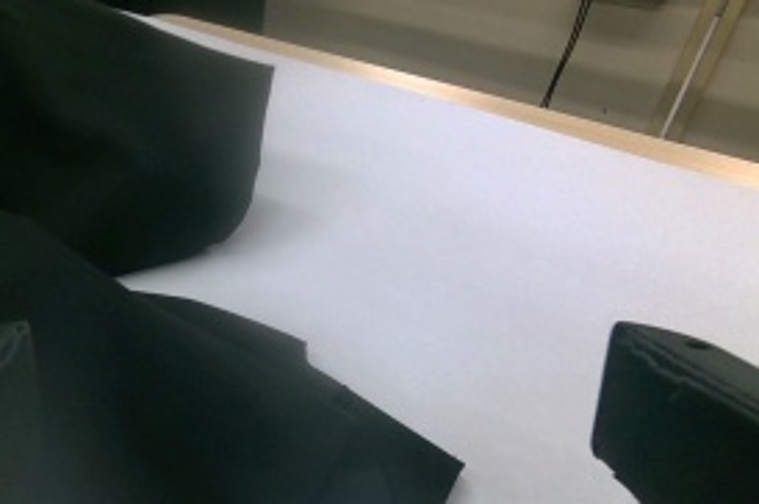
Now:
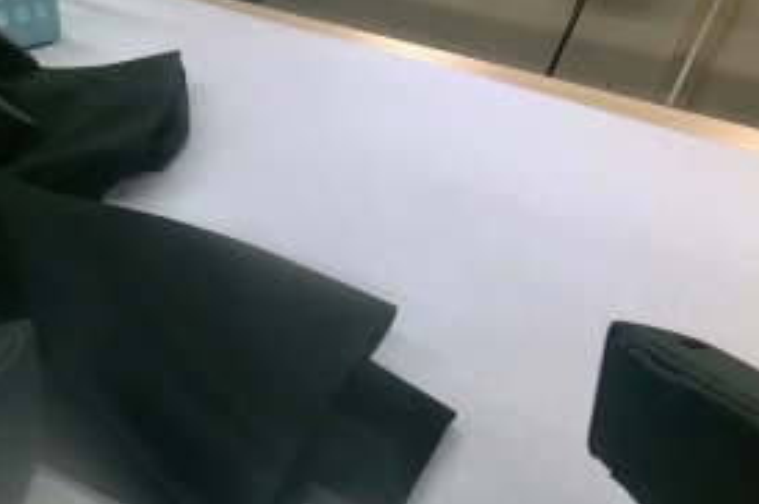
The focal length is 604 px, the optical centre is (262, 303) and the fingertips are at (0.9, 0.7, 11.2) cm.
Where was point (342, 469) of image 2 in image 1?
out of view
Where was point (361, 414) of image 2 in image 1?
[363, 470]
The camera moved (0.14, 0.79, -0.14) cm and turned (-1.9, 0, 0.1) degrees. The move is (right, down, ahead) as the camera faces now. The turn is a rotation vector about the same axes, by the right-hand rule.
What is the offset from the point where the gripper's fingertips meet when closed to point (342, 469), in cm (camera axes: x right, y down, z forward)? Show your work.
In image 1: out of view, so can't triangulate
Depth ≈ 15.4 cm
Right of the camera = (x - centre x) · depth / focal length = (342 - 262) · 15.4 / 604 = 2.0 cm
Down from the camera = (y - centre y) · depth / focal length = (469 - 303) · 15.4 / 604 = 4.2 cm
Offset = (right, down, depth) - fingertips = (2.0, 4.2, 15.4) - (0.9, 0.7, 11.2) = (1.1, 3.5, 4.2) cm
Would closing now pinch that exact spot? no
